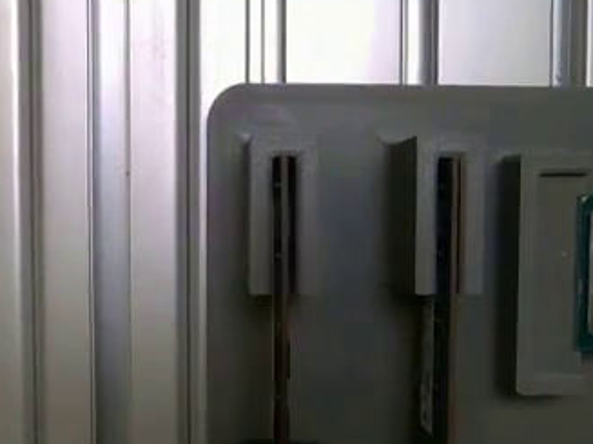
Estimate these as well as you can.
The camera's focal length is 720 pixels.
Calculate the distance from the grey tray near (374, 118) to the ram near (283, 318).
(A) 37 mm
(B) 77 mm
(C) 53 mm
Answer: C
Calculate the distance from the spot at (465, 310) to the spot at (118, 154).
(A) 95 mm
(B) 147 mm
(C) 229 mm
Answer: A
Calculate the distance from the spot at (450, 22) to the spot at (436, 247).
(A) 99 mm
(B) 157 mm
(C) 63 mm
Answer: C
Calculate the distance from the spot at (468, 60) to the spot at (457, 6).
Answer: 14 mm
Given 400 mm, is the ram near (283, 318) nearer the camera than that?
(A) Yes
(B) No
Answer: A
